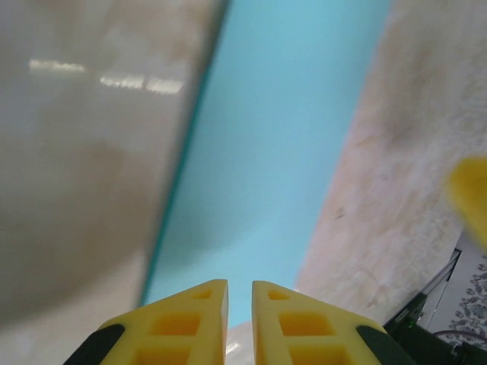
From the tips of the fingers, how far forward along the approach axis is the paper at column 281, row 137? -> 5.3 cm
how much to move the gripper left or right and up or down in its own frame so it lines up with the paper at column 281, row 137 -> Right by 1.7 cm, up by 3.5 cm
